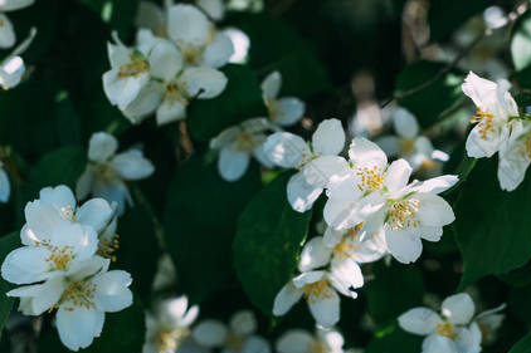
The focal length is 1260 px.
Need depth of the green leaf near 204,224 from the camera. Give it in cm.
I'd estimate 54.4 cm.
Find the depth of the point at 140,270. Give it in cm.
Depth: 54.2 cm.
Please verify whether the lens is less than 40 cm from the point at 371,279. True or false?
false
How far is the point at 137,228 from where the picture was taken (cm)?
I'd estimate 54.7 cm.
Where along the depth axis is the point at 208,93, counting from the camera (cm)?
About 53.4 cm.
distance from the green leaf near 204,224 to the point at 371,279 (cm)?
Straight line: 7.6 cm.
